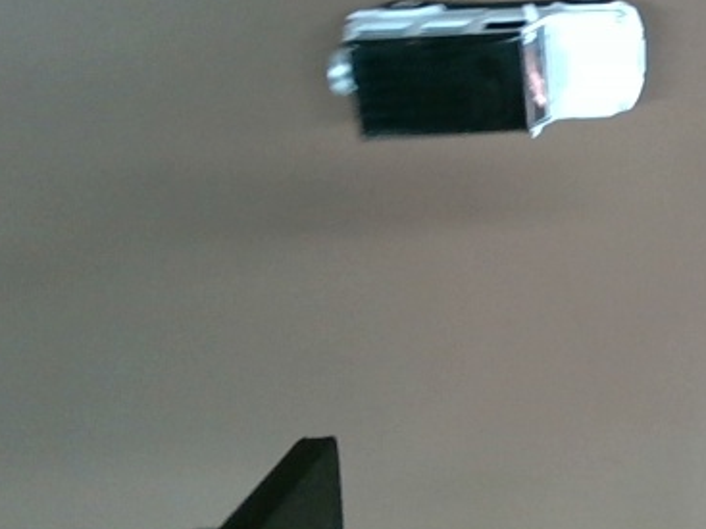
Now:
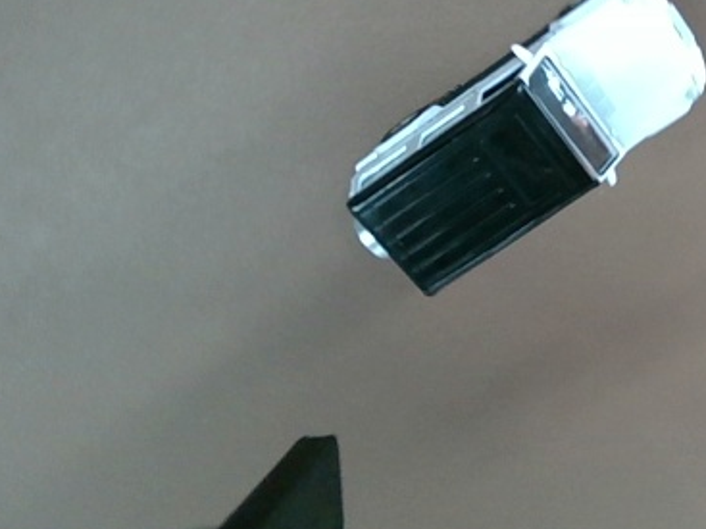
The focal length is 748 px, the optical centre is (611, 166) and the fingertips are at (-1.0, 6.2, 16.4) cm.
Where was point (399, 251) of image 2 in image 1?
[366, 94]
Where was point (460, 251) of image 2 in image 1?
[410, 120]
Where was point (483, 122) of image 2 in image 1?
[478, 45]
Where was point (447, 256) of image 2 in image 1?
[398, 119]
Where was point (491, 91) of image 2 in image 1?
[493, 25]
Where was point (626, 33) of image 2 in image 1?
[604, 41]
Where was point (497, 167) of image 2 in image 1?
[469, 80]
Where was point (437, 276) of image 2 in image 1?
[380, 129]
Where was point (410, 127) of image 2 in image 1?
[416, 12]
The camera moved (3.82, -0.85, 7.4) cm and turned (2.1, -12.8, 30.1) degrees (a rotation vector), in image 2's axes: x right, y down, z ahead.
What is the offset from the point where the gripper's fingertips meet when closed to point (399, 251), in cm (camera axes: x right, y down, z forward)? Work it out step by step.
In image 1: (366, 94)
Lens distortion: small
Without the rotation = (366, 94) rotated by (-2.1, 12.8, -30.1) degrees = (538, 208)
Shift in x = 538 - 399 = 139 px
Pixels from centre = 538 - 611 = -73 px
Depth = (focal length * move right - pixels from centre * move ahead) / shift = (748 * 3.82 - (-73) * 7.4) / 139 = (2857.36 - (-540.2)) / 139 = 3397.56 / 139 = 24.4 cm
Right of the camera = (x - centre x) * depth / focal length = (399 - 611) * 24.4 / 748 = -6.9 cm
Down from the camera = (y - centre y) * depth / focal length = (251 - 166) * 24.4 / 748 = 2.8 cm
From the fingertips = (right, down, depth) - fingertips = (-6.9, 2.8, 24.4) - (-1.0, 6.2, 16.4) = (-5.9, -3.4, 8.0) cm
Between the fingers? no
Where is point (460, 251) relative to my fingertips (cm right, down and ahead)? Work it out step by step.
In image 1: (410, 120)
Lens distortion: small
Without the rotation = (410, 120) rotated by (-2.1, 12.8, -30.1) degrees = (585, 209)
Shift in x = 585 - 460 = 125 px
Pixels from centre = 585 - 611 = -26 px
Depth = (focal length * move right - pixels from centre * move ahead) / shift = (748 * 3.82 - (-26) * 7.4) / 125 = (2857.36 - (-192.4)) / 125 = 3049.76 / 125 = 24.4 cm
Right of the camera = (x - centre x) * depth / focal length = (460 - 611) * 24.4 / 748 = -4.9 cm
Down from the camera = (y - centre y) * depth / focal length = (251 - 166) * 24.4 / 748 = 2.8 cm
From the fingertips = (right, down, depth) - fingertips = (-4.9, 2.8, 24.4) - (-1.0, 6.2, 16.4) = (-3.9, -3.4, 8.0) cm
Between the fingers? no
